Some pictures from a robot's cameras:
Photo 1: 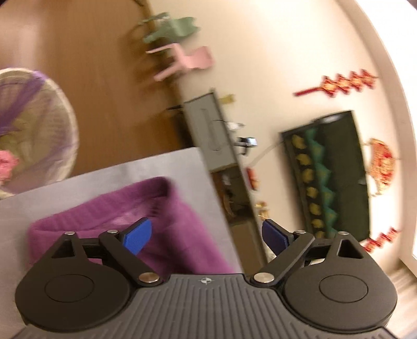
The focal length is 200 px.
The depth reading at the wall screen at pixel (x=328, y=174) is one thousand six hundred thirty-seven millimetres.
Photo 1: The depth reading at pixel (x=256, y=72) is one thousand seven hundred twenty-eight millimetres.
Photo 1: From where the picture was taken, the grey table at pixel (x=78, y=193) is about one hundred sixty millimetres away.
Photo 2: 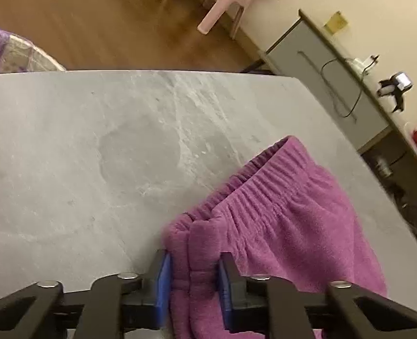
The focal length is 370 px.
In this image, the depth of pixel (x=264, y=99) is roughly four hundred eighty-one millimetres.
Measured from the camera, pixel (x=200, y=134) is three hundred twenty-four millimetres away.
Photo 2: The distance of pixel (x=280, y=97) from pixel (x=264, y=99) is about fifty-eight millimetres.
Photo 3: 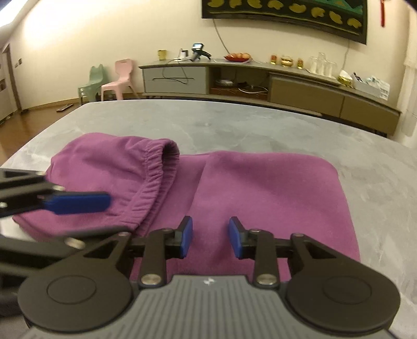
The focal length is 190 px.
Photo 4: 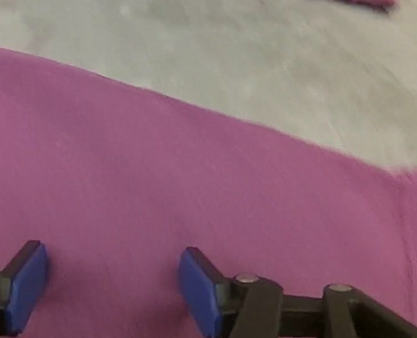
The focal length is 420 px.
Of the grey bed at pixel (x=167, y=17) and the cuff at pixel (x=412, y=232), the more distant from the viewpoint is the grey bed.
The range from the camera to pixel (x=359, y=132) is two hundred forty millimetres.
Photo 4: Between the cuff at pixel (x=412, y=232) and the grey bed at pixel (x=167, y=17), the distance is one hundred ninety-seven millimetres.
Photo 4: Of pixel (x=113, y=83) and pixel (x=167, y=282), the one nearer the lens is pixel (x=167, y=282).
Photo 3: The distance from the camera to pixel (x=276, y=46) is one thousand three hundred forty-seven millimetres.
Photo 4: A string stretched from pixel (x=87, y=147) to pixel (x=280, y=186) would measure ninety-three millimetres.
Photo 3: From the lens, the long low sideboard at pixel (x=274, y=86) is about one thousand two hundred sixty-nine millimetres away.
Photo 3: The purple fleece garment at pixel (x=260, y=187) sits one hundred seventy millimetres from the camera.
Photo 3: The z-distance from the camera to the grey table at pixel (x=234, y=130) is three hundred twenty-six millimetres.
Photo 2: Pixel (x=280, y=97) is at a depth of five hundred twenty-eight millimetres.
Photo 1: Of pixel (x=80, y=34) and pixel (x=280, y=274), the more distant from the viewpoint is pixel (x=80, y=34).
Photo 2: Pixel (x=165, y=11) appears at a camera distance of one thousand seven hundred eighty-nine millimetres.
